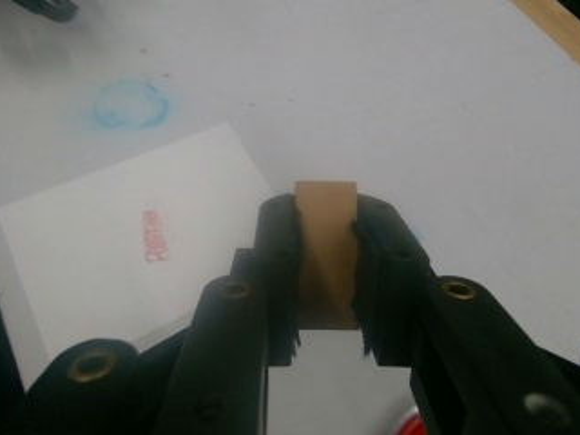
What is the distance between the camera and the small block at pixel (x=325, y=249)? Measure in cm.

9.6cm

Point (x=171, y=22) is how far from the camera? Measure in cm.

30.9cm

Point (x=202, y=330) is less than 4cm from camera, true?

no

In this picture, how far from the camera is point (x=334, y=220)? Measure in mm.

97mm

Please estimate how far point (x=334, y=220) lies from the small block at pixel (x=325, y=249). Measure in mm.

8mm

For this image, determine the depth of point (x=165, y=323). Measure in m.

0.208m

